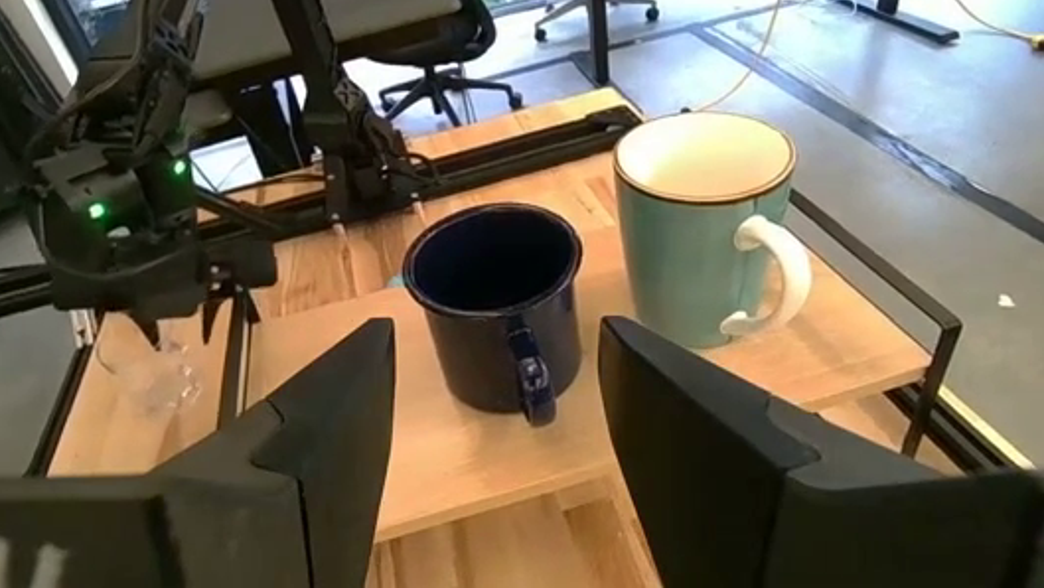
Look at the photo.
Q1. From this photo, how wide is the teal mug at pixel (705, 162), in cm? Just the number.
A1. 8.3

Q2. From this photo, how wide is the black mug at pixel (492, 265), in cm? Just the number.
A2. 8.3

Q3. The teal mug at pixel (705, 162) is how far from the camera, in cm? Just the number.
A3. 34.8

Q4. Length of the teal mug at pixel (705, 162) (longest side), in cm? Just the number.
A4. 14.0

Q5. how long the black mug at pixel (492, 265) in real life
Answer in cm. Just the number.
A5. 12.5

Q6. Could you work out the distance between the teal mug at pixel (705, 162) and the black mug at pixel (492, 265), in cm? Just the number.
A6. 14.3

